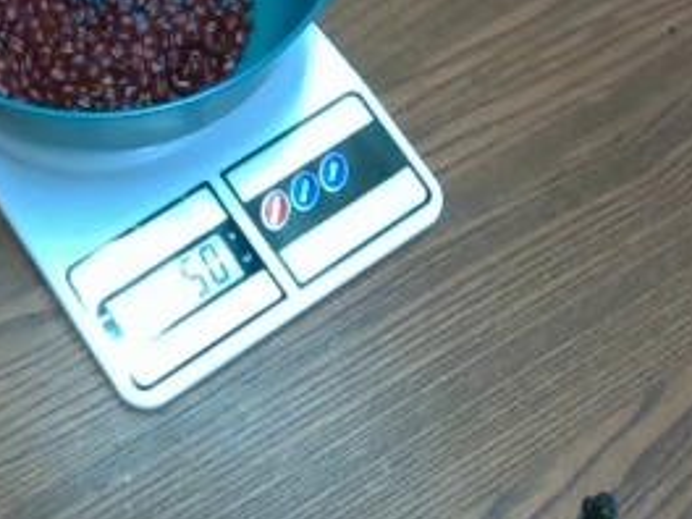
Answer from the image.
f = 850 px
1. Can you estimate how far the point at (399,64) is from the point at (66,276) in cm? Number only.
17.6
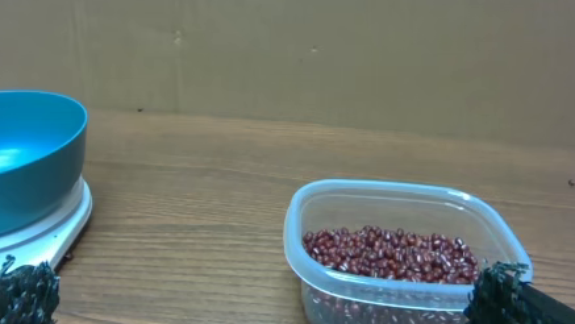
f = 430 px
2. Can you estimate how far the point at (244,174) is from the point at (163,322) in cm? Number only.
21.3
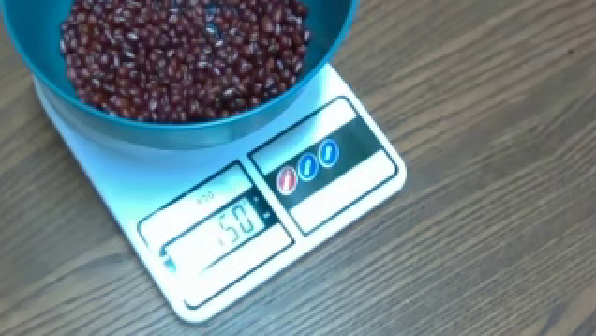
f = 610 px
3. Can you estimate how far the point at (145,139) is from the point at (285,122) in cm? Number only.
9.7
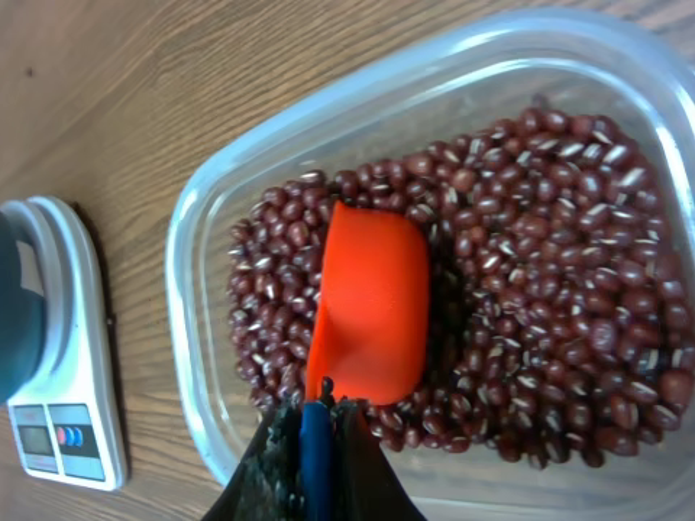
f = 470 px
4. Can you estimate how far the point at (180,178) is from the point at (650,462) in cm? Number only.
26.0
